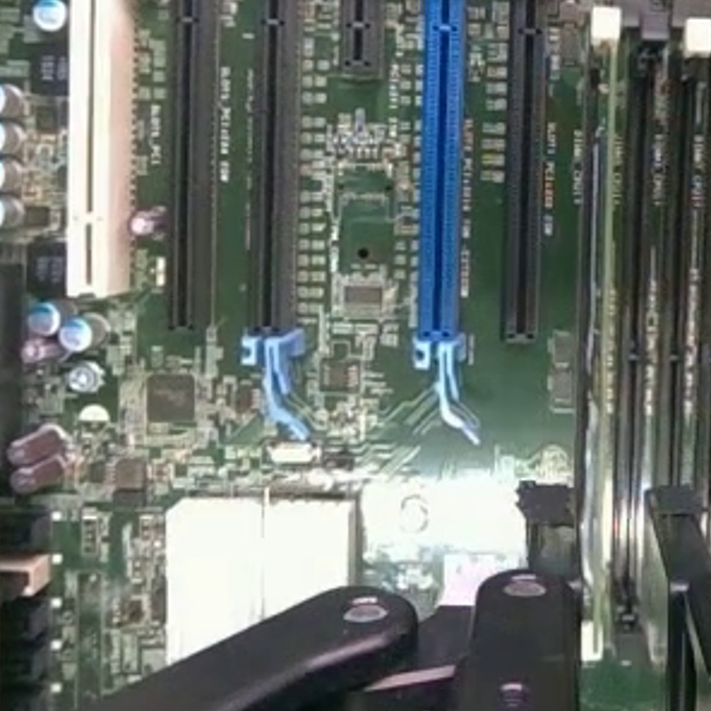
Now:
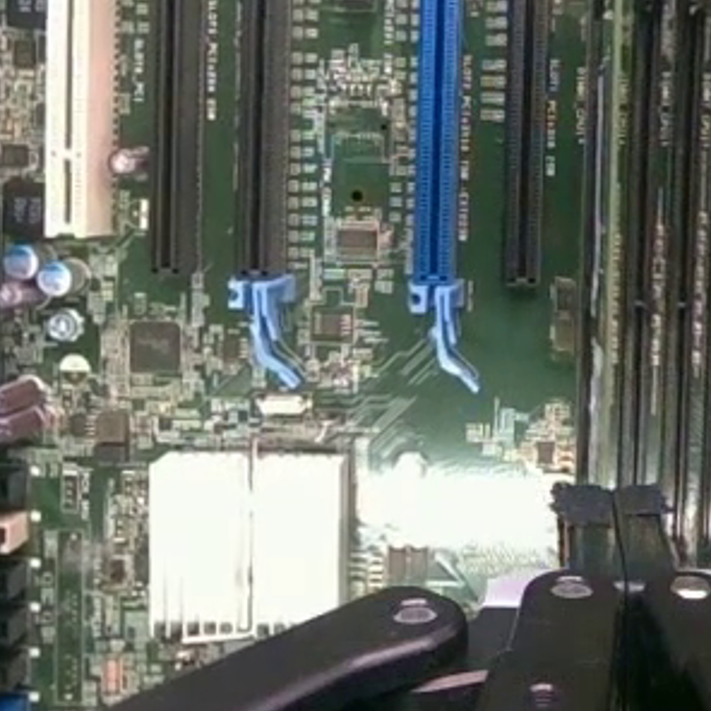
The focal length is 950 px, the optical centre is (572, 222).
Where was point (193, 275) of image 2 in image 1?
[207, 329]
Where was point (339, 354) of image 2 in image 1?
[347, 404]
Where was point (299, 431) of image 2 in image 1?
[308, 478]
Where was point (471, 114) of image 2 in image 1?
[473, 175]
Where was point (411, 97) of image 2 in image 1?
[415, 159]
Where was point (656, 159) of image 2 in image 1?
[650, 219]
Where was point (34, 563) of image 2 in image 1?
[55, 603]
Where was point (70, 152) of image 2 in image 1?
[91, 216]
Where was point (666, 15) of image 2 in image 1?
[659, 81]
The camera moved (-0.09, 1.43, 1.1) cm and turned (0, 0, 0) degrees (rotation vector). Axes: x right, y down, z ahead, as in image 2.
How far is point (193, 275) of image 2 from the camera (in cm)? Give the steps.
Match in image 1: (207, 329)
Lens distortion: small
With the camera's turn undone = (207, 329) rotated by (0, 0, 0) degrees = (207, 329)
Disparity in y = 329 - 275 = 54 px
Pixels from centre = 329 - 222 = 107 px
Depth = (focal length * move down - pixels from centre * move ahead) / disparity = (950 * 1.43 - 107 * 1.1) / 54 = (1358.5 - 117.7) / 54 = 1240.8 / 54 = 23.0 cm
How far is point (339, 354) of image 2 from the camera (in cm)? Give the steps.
Match in image 1: (347, 404)
Lens distortion: small
With the camera's turn undone = (347, 404) rotated by (0, 0, 0) degrees = (347, 404)
Disparity in y = 404 - 354 = 50 px
Pixels from centre = 404 - 222 = 182 px
Depth = (focal length * move down - pixels from centre * move ahead) / disparity = (950 * 1.43 - 182 * 1.1) / 50 = (1358.5 - 200.2) / 50 = 1158.3 / 50 = 23.2 cm
